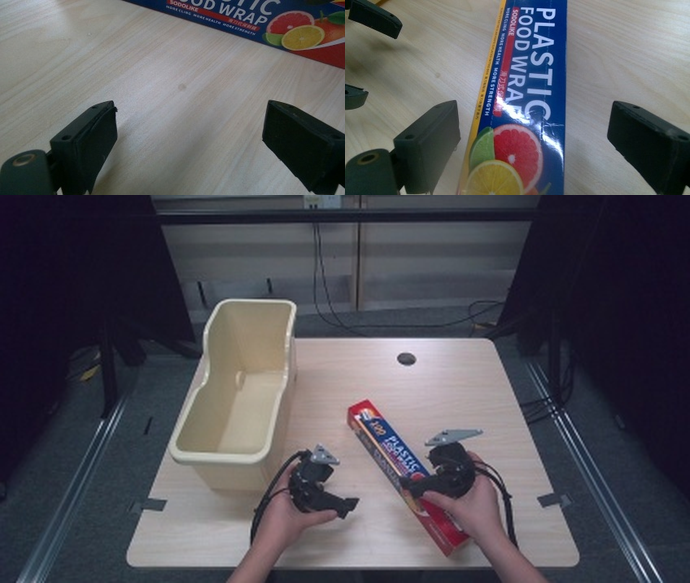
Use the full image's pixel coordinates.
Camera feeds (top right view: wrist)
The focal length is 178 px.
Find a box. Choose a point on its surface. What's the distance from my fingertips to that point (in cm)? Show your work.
Where the fingertips would meet: pixel (531, 107), depth ≈ 11.2 cm
Box: pixel (524, 101), depth ≈ 9.8 cm
Forward = object depth - fingertip depth = 9.8 - 11.2 = -1.4 cm
Right of the fingertips ≈ -0.5 cm
Down from the fingertips ≈ -0.4 cm
Straight-line distance = sqrt(forward^2 + right^2 + down^2) = sqrt((-1.4)^2 + (-0.5)^2 + (-0.4)^2) = 1.5 cm
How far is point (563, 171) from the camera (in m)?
0.081
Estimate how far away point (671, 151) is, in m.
0.060
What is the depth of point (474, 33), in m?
0.198
